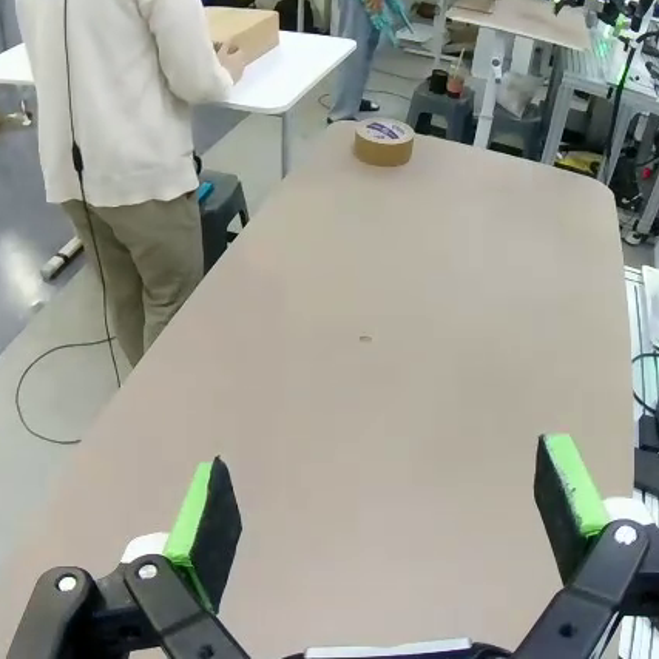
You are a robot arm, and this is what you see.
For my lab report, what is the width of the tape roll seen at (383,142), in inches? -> I'd put it at 4.2 inches.
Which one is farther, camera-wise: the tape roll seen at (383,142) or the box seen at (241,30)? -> I think the box.
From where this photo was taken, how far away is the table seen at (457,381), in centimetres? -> The depth is 64.8 centimetres.
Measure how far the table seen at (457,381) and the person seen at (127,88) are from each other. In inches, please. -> It comes to 28.9 inches.
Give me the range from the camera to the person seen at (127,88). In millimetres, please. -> 897 millimetres from the camera.
